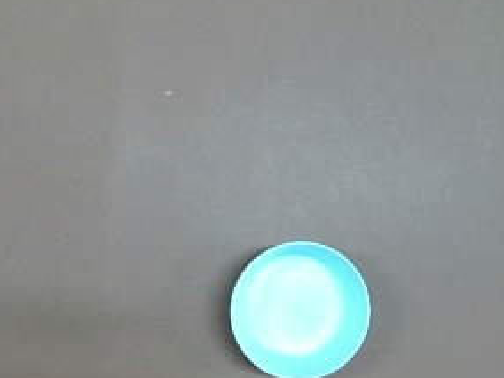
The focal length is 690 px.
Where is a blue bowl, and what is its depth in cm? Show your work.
Location: (300, 313)
Edges: (229, 311), (371, 311)
Span in pixels = 371 - 229 = 142 px
Actual span ≈ 12.3 cm
Distance from the camera = focal length · actual span / span in pixels = 690 · 12.3 / 142 = 59.8 cm
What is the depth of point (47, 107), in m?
0.608
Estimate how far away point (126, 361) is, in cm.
62.9
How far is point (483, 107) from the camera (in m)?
0.604
